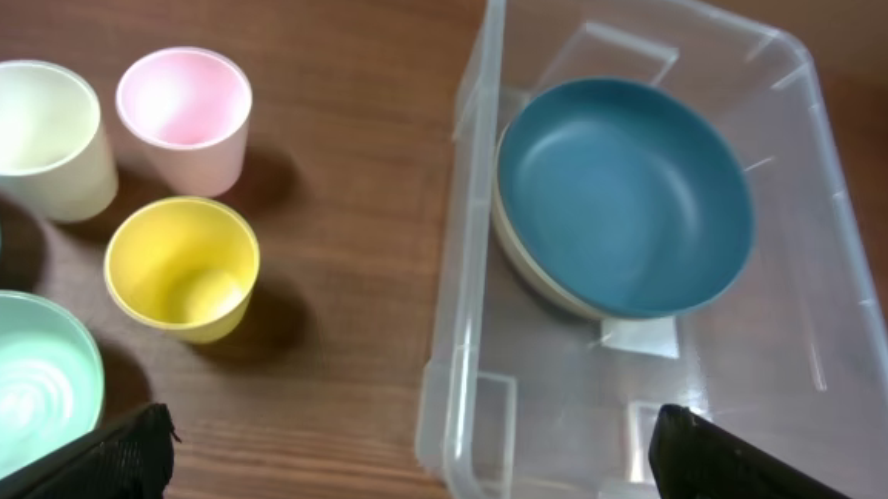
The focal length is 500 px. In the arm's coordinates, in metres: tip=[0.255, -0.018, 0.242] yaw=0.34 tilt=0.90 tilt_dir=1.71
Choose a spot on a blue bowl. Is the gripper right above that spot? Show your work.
Blue bowl: pixel (624, 207)
Spot straight below the gripper: (316, 459)
Offset right in the picture ≈ 0.242 m
Offset up in the picture ≈ 0.203 m
Picture right, in the arm's axes = (cos(yaw), sin(yaw)) = (cos(0.34), sin(0.34)) = (0.943, 0.333)
Picture up, in the arm's axes = (-sin(yaw), cos(yaw)) = (-0.333, 0.943)
Move = offset right × picture right + offset up × picture up = 0.242 × (0.943, 0.333) + 0.203 × (-0.333, 0.943) = (0.161, 0.272) m
New position = tip + move = (0.255, -0.018) + (0.161, 0.272) = (0.416, 0.254) m
Length of the move = √(0.161² + 0.272²) = 0.316 m
Lined up (within 0.02 m)? 0.316 ≥ 0.02, so no
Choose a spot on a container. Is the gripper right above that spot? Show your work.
Container: pixel (548, 382)
Spot straight below the gripper: (316, 459)
Offset right in the picture ≈ 0.170 m
Offset up in the picture ≈ 0.057 m
Picture right, in the arm's axes = (cos(yaw), sin(yaw)) = (cos(0.34), sin(0.34)) = (0.943, 0.333)
Picture up, in the arm's axes = (-sin(yaw), cos(yaw)) = (-0.333, 0.943)
Move = offset right × picture right + offset up × picture up = 0.170 × (0.943, 0.333) + 0.057 × (-0.333, 0.943) = (0.141, 0.110) m
New position = tip + move = (0.255, -0.018) + (0.141, 0.110) = (0.396, 0.092) m
Length of the move = √(0.141² + 0.110²) = 0.179 m
Lined up (within 0.02 m)? 0.179 ≥ 0.02, so no
